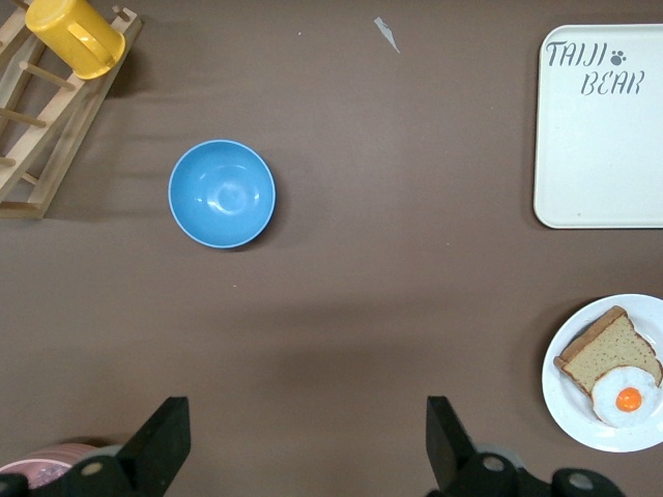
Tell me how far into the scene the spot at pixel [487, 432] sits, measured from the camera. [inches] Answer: Approx. 22.7 inches.
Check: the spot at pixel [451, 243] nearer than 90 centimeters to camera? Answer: Yes.
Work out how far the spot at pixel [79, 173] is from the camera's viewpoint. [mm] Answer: Approx. 553 millimeters.
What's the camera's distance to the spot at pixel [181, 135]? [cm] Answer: Approx. 54.7 centimeters.
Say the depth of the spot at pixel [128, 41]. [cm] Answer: Approx. 52.5 centimeters.
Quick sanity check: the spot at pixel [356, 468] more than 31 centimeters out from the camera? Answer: Yes.
